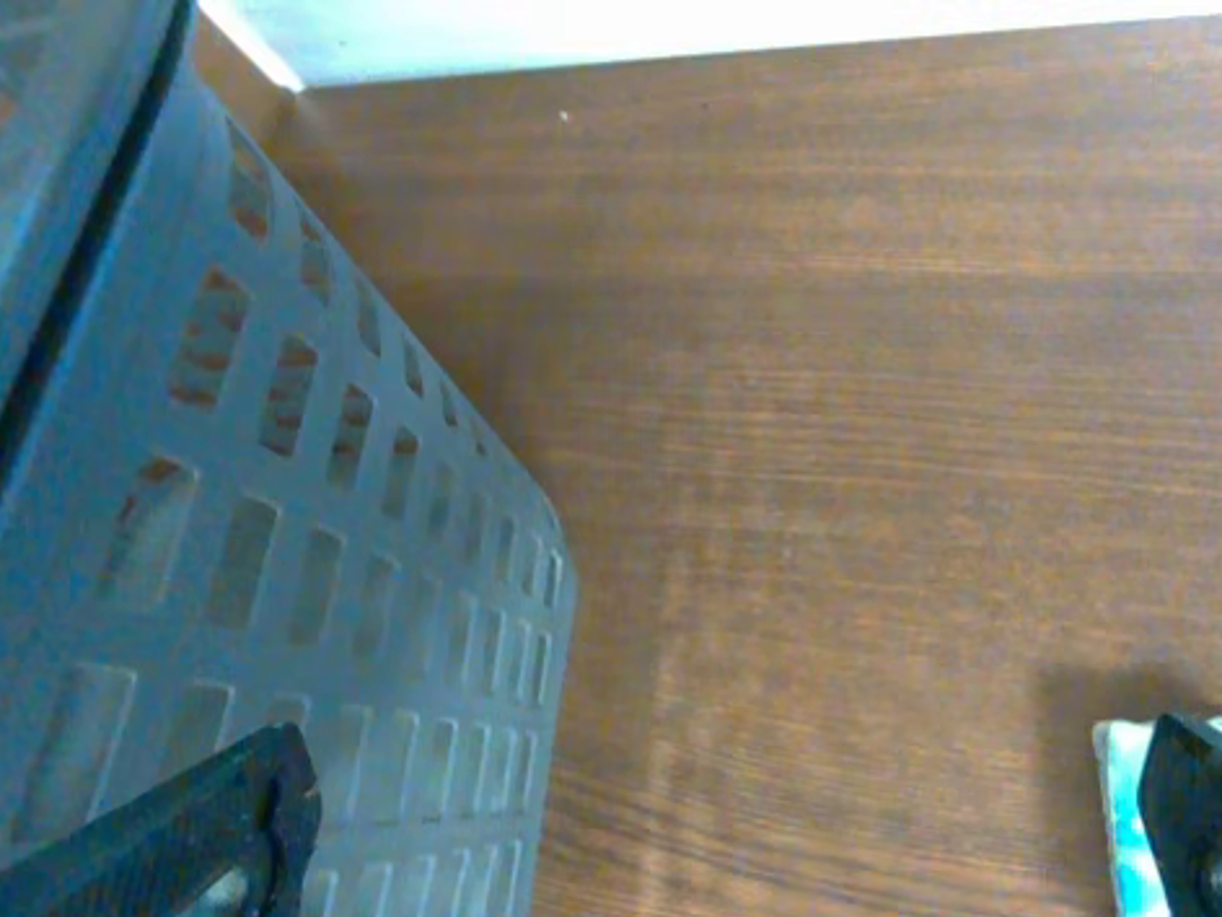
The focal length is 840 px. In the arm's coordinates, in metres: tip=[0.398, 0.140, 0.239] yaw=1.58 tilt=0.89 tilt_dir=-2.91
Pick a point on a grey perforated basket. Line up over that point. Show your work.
Grey perforated basket: pixel (262, 542)
Where the gripper would land: (902, 810)
Error right in the picture ≈ -0.105 m
Error up in the picture ≈ 0.044 m
Picture right, in the arm's axes = (cos(yaw), sin(yaw)) = (cos(1.58), sin(1.58)) = (-0.009, 1.000)
Picture up, in the arm's axes = (-sin(yaw), cos(yaw)) = (-1.000, -0.009)
Move = error right · picture right + error up · picture up = -0.105 · (-0.009, 1.000) + 0.044 · (-1.000, -0.009) = (-0.043, -0.105) m
New position = tip + move = (0.398, 0.140) + (-0.043, -0.105) = (0.355, 0.035) m
Distance to move = √((-0.043)² + (-0.105)²) = 0.113 m
Already lined up (within 0.02 m)? 0.113 ≥ 0.02, so no
